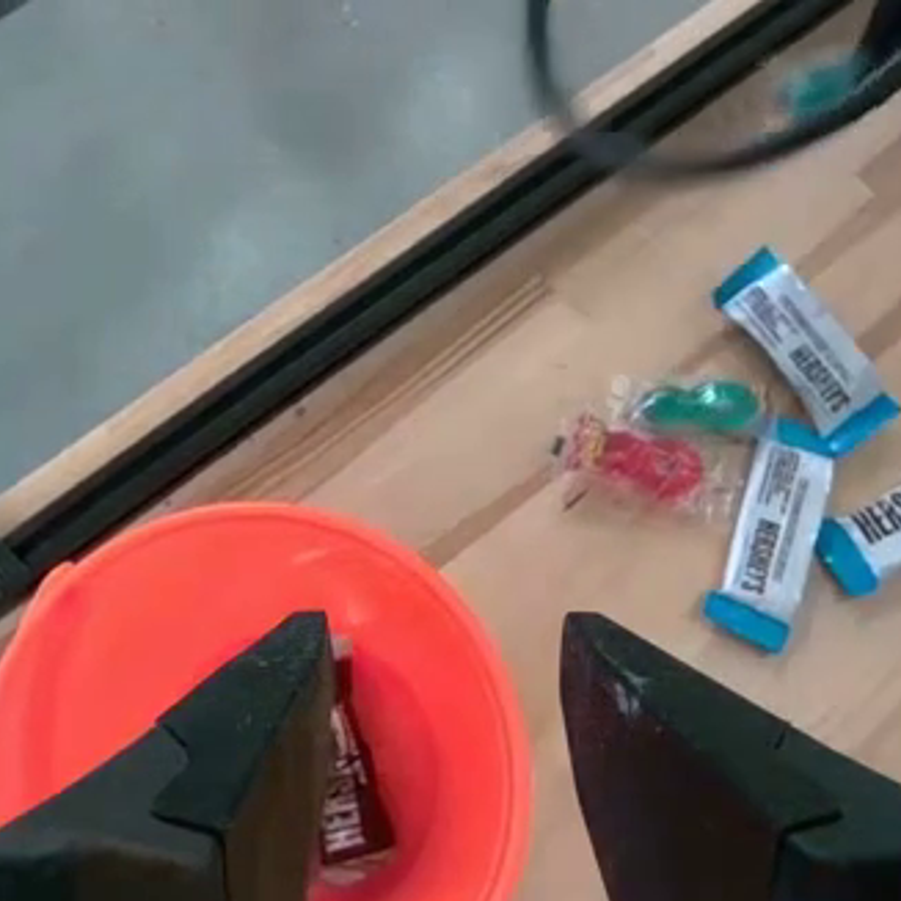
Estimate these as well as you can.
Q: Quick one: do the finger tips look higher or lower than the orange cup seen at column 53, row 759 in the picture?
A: higher
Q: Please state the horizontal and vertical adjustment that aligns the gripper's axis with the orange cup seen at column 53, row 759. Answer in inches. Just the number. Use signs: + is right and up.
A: [-4, -4]
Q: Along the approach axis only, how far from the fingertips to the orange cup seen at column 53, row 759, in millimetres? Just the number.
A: 128
